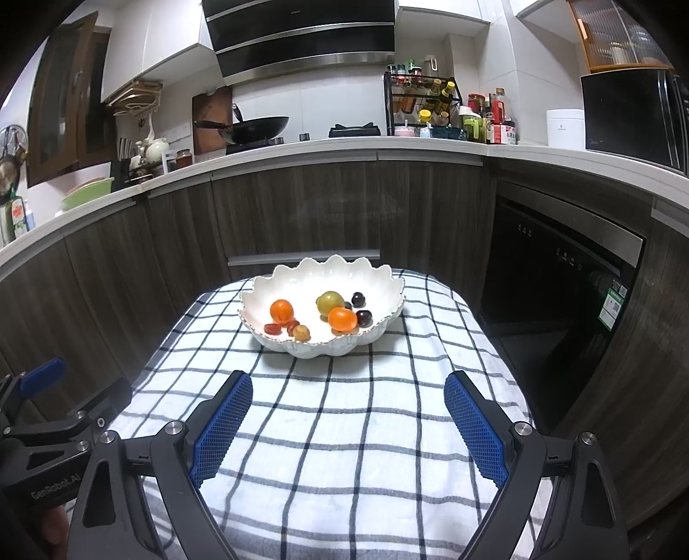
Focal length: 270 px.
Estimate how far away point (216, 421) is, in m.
0.076
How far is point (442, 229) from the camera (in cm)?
84.8
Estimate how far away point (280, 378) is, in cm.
35.8
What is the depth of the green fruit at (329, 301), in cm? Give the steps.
Physical size ~ 4.5 cm
Edges: (318, 308), (341, 295)
Size in pixels = sqrt((341 - 318)**2 + (308 - 295)**2) = 26 px
Distance from the camera = focal length * physical size / size in pixels = 270 * 4.5 / 26 = 46.7 cm
